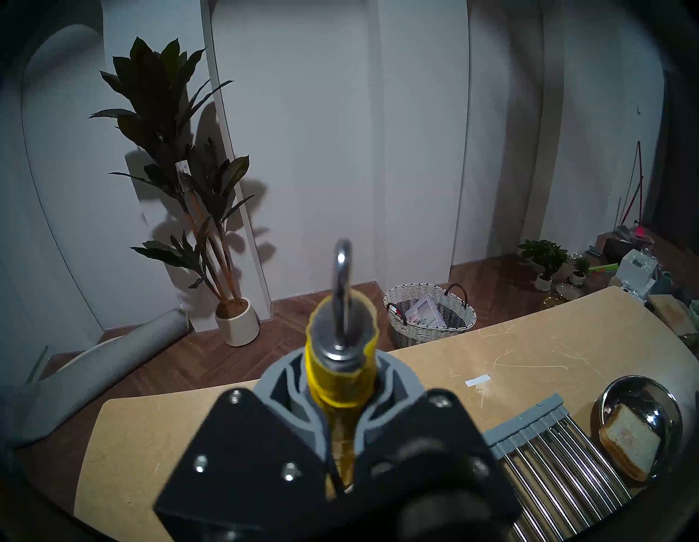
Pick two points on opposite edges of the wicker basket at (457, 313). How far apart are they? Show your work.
Actual size ≈ 37.5 cm
Edge pixels: (389, 319), (467, 300)
Size in the image = √((467 − 389)² + (319 − 300)²) = 80 px
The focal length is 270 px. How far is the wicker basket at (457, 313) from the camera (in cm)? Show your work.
Depth = focal length × actual size ÷ size in the image = 270 × 37.5 ÷ 80 = 126.6 cm
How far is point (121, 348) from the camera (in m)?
1.337
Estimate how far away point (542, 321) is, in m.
0.504
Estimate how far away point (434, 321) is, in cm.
120.1
